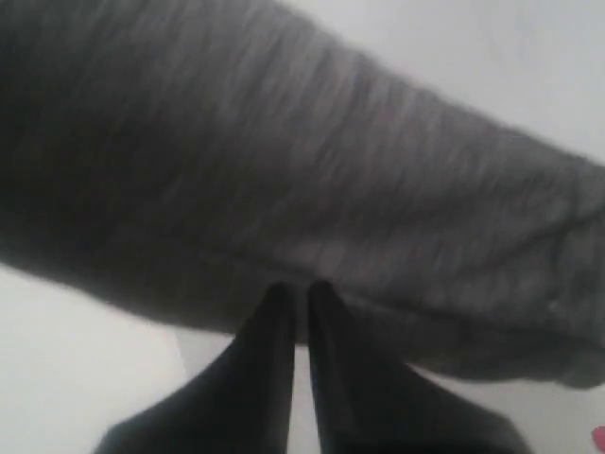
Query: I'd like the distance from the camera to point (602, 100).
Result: Roughly 0.343 metres.
